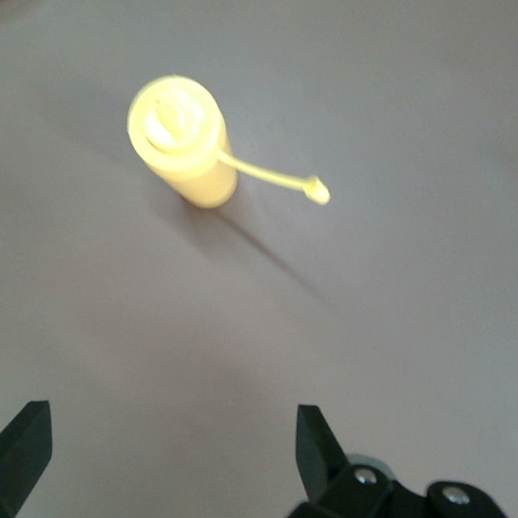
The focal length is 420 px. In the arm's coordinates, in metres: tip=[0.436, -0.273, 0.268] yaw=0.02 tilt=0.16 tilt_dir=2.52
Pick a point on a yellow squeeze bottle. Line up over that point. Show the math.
Yellow squeeze bottle: pixel (177, 130)
Where the gripper would land: (226, 312)
Offset right in the picture: about -0.016 m
Offset up in the picture: about 0.139 m
Picture right, in the arm's axes = (cos(yaw), sin(yaw)) = (cos(0.02), sin(0.02)) = (1.000, 0.020)
Picture up, in the arm's axes = (-sin(yaw), cos(yaw)) = (-0.020, 1.000)
Move = offset right * picture right + offset up * picture up = -0.016 * (1.000, 0.020) + 0.139 * (-0.020, 1.000) = (-0.019, 0.139) m
Goal = tip + move = (0.436, -0.273) + (-0.019, 0.139) = (0.417, -0.134) m
Distance to move = sqrt((-0.019)^2 + 0.139^2) = 0.140 m
Lined up already (within 0.02 m)? 0.140 >= 0.02, so no
